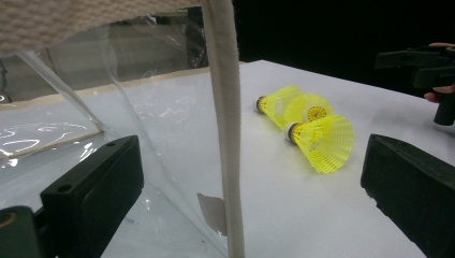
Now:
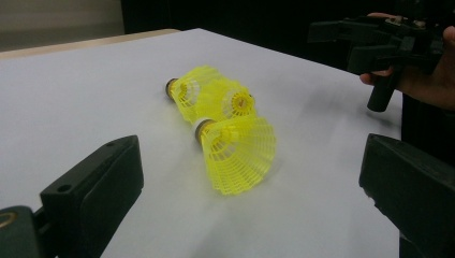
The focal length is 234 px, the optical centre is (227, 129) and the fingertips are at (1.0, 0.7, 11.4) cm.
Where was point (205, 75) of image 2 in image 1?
[290, 93]
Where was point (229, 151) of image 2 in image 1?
[314, 145]
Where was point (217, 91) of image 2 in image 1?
[300, 104]
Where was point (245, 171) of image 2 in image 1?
[328, 159]
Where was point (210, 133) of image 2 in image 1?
[302, 132]
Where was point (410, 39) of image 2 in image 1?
out of view
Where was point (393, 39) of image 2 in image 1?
[454, 62]
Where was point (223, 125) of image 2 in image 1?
[311, 125]
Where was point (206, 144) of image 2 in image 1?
[298, 140]
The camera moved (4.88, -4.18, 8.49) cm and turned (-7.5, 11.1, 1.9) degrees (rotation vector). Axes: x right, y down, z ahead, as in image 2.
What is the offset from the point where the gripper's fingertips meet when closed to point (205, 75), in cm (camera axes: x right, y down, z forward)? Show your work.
In image 1: (290, 93)
Lens distortion: small
With the camera's turn undone = (290, 93) rotated by (7.5, -11.1, -1.9) degrees = (243, 61)
Parallax in x = 243 - 205 = 38 px
Pixels from centre = 243 - 227 = 16 px
Depth = (focal length * move right - pixels from centre * move ahead) / parallax = (234 * 4.88 - 16 * 8.49) / 38 = (1141.92 - 135.84) / 38 = 1006.08 / 38 = 26.5 cm
Right of the camera = (x - centre x) * depth / focal length = (205 - 227) * 26.5 / 234 = -2.5 cm
Down from the camera = (y - centre y) * depth / focal length = (75 - 129) * 26.5 / 234 = -6.1 cm
Offset = (right, down, depth) - fingertips = (-2.5, -6.1, 26.5) - (1.0, 0.7, 11.4) = (-3.5, -6.8, 15.1) cm
If I closed now, would that point be between the fingertips? no
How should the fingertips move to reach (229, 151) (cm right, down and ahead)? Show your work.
In image 1: (314, 145)
Lens distortion: small
With the camera's turn undone = (314, 145) rotated by (7.5, -11.1, -1.9) degrees = (265, 112)
Parallax in y = 112 - 151 = -39 px
Pixels from centre = 112 - 129 = -17 px
Depth = (focal length * move down - pixels from centre * move ahead) / parallax = (234 * (-4.18) - (-17) * 8.49) / (-39) = (-978.12 - (-144.33)) / (-39) = -833.79 / (-39) = 21.4 cm
Right of the camera = (x - centre x) * depth / focal length = (229 - 227) * 21.4 / 234 = 0.2 cm
Down from the camera = (y - centre y) * depth / focal length = (151 - 129) * 21.4 / 234 = 2.0 cm
Offset = (right, down, depth) - fingertips = (0.2, 2.0, 21.4) - (1.0, 0.7, 11.4) = (-0.8, 1.3, 10.0) cm
If I closed now, would that point be between the fingertips? no
